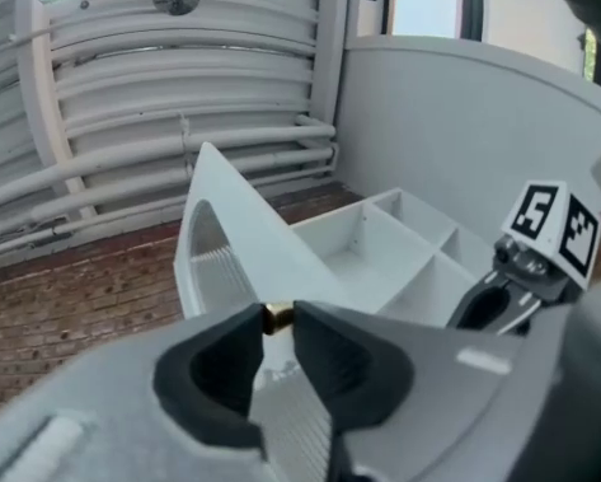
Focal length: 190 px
> Estimate how far from the lens the spot at pixel (x=240, y=121) is. In mm, please. Tell me briefly.
The range from the camera to the spot at pixel (x=240, y=121) is 1114 millimetres.
> Estimate how far from the lens the spot at pixel (x=160, y=312) is. In mm, please. Tell me briefly.
The range from the camera to the spot at pixel (x=160, y=312) is 581 millimetres.
> Estimate how far from the lens the spot at pixel (x=389, y=213) is. In mm, please. Tell me briefly.
The range from the camera to the spot at pixel (x=389, y=213) is 894 millimetres.
> Estimate how far from the lens the spot at pixel (x=261, y=99) is. In mm, please. Tell me briefly.
The range from the camera to the spot at pixel (x=261, y=99) is 1079 millimetres.
> Estimate how far from the lens the spot at pixel (x=130, y=139) is. In mm, please. Tell me briefly.
The range from the camera to the spot at pixel (x=130, y=139) is 759 millimetres.
> Estimate how far from the lens the spot at pixel (x=283, y=205) is. In mm, please. Tell me briefly.
The range from the camera to the spot at pixel (x=283, y=205) is 1195 millimetres.
